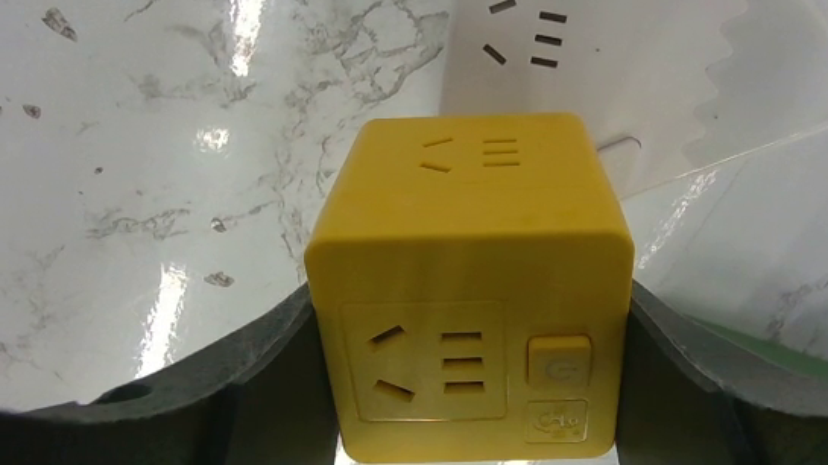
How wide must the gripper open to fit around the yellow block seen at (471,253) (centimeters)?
roughly 5.8 cm

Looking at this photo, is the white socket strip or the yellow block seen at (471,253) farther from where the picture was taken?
The white socket strip is more distant.

